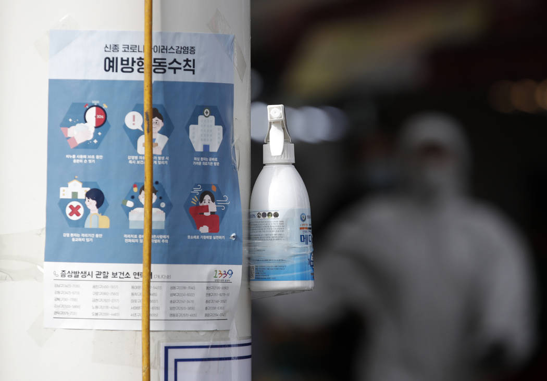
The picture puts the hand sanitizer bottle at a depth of 0.873 metres.
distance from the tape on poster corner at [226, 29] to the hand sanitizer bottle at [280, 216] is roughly 0.202 metres
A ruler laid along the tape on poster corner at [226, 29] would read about 0.072 metres.
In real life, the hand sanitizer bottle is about 0.191 metres long.
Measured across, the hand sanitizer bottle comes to 0.061 metres.
